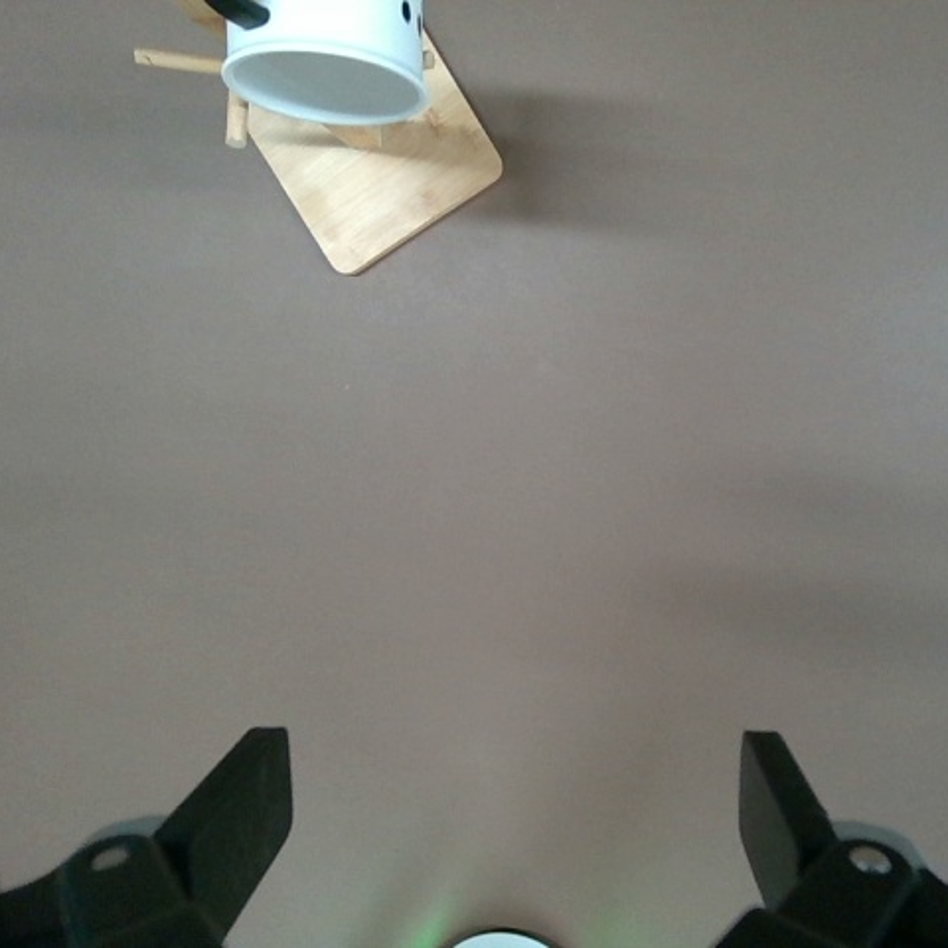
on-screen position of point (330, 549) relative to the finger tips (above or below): above
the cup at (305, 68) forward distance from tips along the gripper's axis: 19.5 cm
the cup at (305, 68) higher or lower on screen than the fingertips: higher
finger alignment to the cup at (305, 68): left: 10.5 cm, up: 23.1 cm
